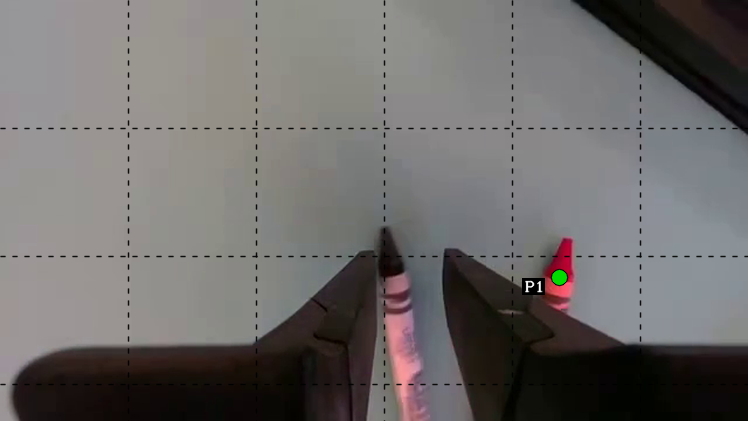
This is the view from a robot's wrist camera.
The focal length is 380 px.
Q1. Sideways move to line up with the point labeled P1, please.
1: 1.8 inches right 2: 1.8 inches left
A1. 1: 1.8 inches right

